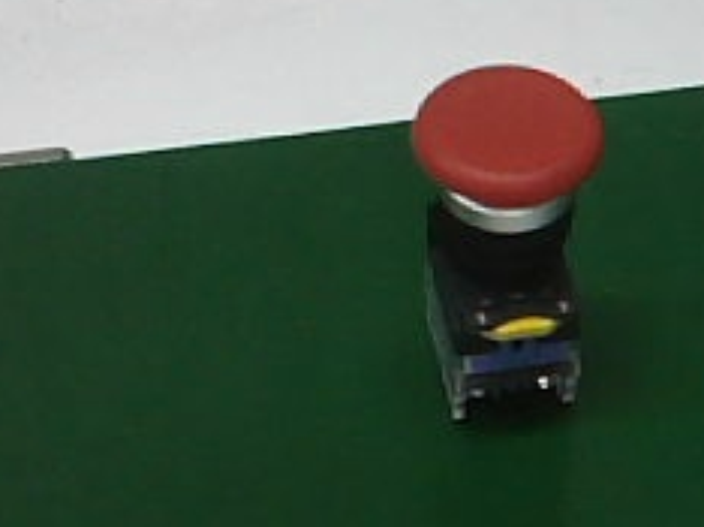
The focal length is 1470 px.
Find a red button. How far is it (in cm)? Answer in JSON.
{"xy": [503, 134], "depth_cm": 29.1}
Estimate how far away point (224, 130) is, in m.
0.499
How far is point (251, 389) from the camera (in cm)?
34.9
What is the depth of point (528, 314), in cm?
31.3
